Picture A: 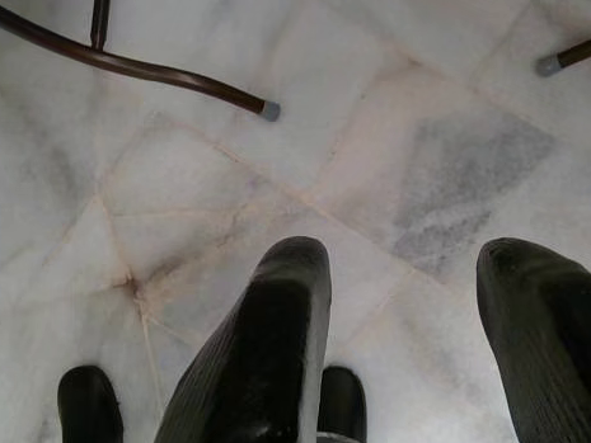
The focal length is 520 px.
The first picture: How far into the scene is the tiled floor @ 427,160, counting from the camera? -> About 26.8 in.
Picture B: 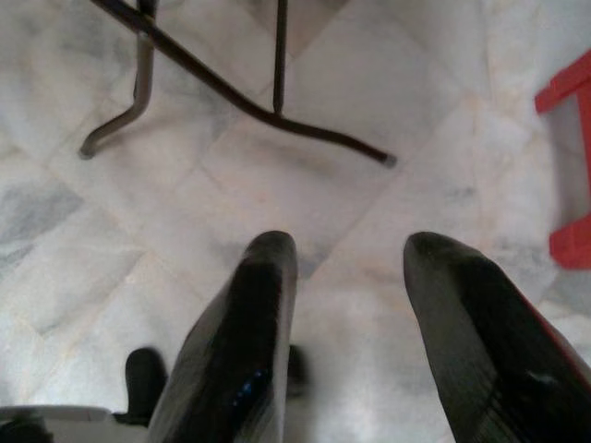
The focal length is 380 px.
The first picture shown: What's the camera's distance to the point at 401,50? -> About 28.3 in from the camera.
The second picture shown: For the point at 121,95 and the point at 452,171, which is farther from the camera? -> The point at 121,95.
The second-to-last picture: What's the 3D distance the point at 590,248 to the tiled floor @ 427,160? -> Roughly 9.3 in.
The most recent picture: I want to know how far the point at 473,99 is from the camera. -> 29.1 in, roughly.
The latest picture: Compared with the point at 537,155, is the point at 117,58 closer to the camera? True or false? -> False.
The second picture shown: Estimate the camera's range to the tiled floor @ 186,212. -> The tiled floor @ 186,212 sits about 28.6 in away.
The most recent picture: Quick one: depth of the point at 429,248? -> I'd say 3.5 in.
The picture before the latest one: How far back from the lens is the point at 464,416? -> Approximately 24.1 in.
